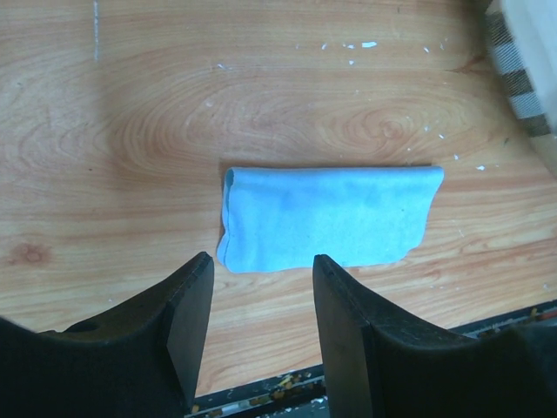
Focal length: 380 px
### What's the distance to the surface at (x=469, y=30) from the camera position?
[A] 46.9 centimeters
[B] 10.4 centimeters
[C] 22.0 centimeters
[C] 22.0 centimeters

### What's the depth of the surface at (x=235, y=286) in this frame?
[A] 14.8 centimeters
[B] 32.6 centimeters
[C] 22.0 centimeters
[C] 22.0 centimeters

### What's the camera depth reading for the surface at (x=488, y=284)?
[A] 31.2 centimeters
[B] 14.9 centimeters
[A] 31.2 centimeters

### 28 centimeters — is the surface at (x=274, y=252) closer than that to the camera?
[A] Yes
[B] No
[A] Yes

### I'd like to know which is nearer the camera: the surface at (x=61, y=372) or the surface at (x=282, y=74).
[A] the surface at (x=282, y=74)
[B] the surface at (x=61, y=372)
[B] the surface at (x=61, y=372)

